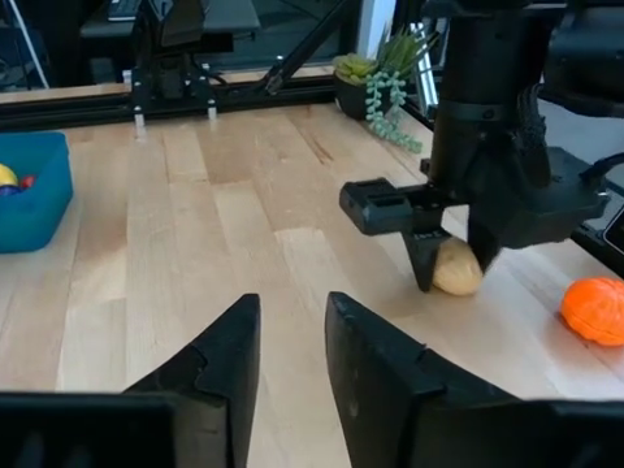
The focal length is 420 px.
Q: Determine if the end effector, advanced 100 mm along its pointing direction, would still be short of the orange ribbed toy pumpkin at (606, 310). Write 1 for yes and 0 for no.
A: 1
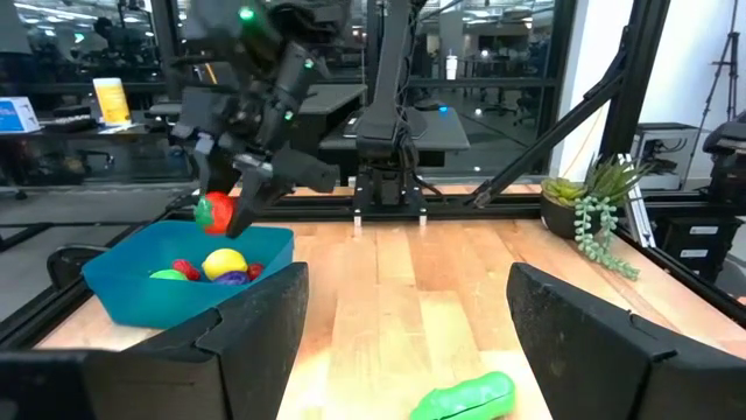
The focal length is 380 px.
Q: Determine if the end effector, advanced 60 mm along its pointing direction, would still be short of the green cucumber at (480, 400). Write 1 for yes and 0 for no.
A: 1
